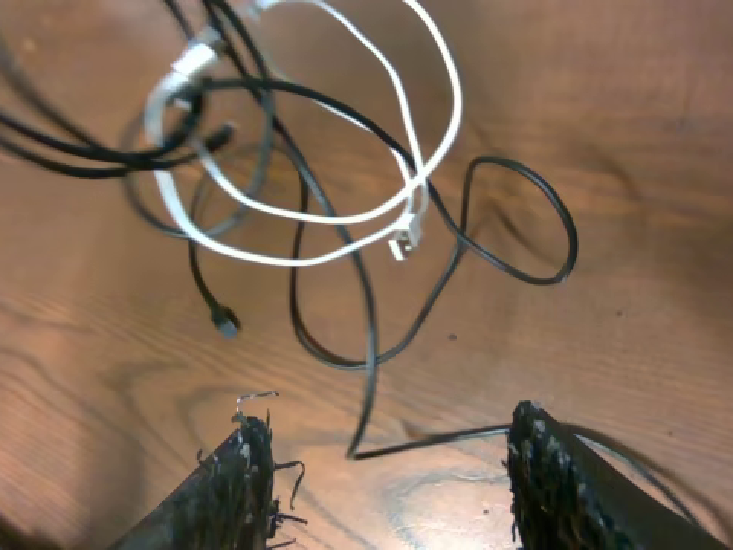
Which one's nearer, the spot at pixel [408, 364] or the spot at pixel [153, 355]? The spot at pixel [408, 364] is closer to the camera.
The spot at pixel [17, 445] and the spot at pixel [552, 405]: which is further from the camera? Farther: the spot at pixel [17, 445]
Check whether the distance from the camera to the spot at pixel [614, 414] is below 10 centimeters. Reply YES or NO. NO
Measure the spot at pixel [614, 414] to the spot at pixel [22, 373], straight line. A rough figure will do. About 60 centimeters, straight-line.
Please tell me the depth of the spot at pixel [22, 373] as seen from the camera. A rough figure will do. The spot at pixel [22, 373] sits about 56 centimeters away.
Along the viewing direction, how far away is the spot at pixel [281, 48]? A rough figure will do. That's 54 centimeters.
